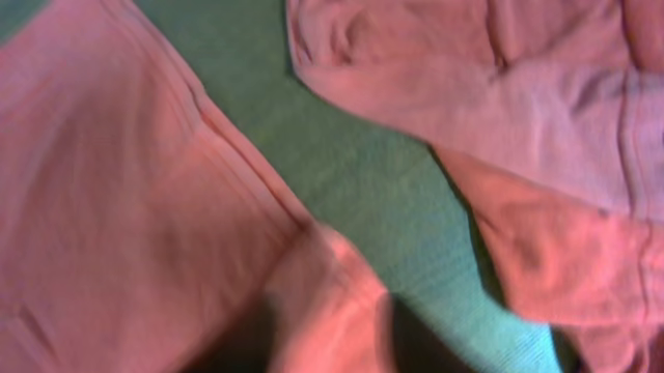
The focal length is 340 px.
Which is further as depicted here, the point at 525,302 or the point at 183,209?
the point at 183,209

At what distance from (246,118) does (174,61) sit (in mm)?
59

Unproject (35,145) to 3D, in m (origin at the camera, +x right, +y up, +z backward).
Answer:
(-0.180, 0.024, -0.204)

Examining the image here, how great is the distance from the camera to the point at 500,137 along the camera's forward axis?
0.169 metres

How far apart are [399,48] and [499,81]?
55 millimetres

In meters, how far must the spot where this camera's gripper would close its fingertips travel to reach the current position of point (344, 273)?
0.086

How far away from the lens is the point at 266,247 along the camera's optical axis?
0.604 ft

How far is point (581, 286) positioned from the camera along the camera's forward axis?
6.13 inches

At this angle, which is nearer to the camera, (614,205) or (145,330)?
(614,205)

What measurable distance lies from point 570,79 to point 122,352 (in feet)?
0.925

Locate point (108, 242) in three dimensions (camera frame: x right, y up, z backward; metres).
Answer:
(-0.127, -0.033, -0.192)

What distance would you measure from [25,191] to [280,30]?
0.182 m

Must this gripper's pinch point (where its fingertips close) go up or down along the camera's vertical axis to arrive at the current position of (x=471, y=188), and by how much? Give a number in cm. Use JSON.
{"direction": "up", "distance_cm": 3.3}

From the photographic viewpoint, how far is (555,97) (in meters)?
0.172

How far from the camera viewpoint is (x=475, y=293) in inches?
6.78

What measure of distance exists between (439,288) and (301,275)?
7.3 centimetres

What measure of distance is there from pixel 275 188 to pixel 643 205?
184 millimetres

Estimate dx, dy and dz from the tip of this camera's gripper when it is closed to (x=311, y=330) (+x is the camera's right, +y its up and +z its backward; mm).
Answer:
(-9, -41, -81)

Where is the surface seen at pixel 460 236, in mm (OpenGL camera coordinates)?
(69, -27, -176)

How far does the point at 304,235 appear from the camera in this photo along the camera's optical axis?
18.4 centimetres

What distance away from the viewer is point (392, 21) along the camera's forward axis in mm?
184

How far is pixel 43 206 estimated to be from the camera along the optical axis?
19.9cm

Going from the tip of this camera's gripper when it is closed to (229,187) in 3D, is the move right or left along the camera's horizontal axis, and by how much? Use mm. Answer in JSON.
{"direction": "left", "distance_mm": 56}

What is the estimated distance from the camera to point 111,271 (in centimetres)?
19.0
